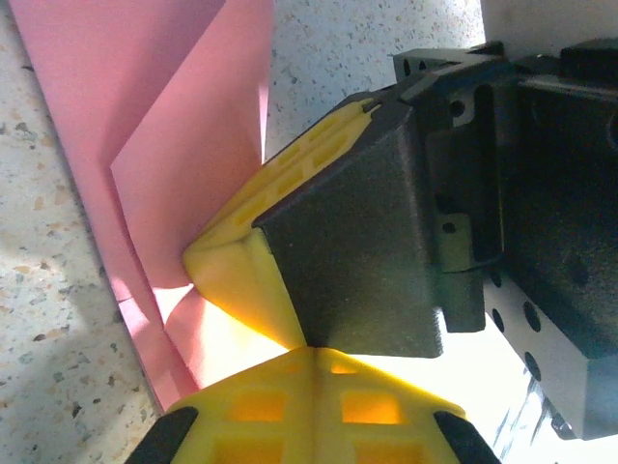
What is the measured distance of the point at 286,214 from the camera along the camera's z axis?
0.242ft

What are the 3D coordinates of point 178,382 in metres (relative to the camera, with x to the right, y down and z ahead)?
(-0.037, 0.042, 0.105)

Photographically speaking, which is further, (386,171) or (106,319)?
(106,319)

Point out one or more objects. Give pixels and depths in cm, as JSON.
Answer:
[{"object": "paper", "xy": [164, 116], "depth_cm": 10.6}]

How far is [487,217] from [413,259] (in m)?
0.021

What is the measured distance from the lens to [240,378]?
75 millimetres

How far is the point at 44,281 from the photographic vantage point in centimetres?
8.6

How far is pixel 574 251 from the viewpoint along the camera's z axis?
2.52 inches

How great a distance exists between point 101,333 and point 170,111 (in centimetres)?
6.3

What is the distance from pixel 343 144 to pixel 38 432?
0.094 metres

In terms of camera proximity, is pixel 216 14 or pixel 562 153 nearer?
pixel 562 153

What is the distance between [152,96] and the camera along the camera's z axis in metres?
0.104

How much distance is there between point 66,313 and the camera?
89 mm

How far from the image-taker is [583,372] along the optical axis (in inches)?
2.54

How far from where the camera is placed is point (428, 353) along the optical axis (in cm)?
8.9

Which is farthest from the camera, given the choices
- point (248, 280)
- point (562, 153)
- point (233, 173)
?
point (233, 173)

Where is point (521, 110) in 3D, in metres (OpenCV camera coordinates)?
(0.040, -0.023, 0.070)

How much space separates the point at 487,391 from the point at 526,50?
0.196 m
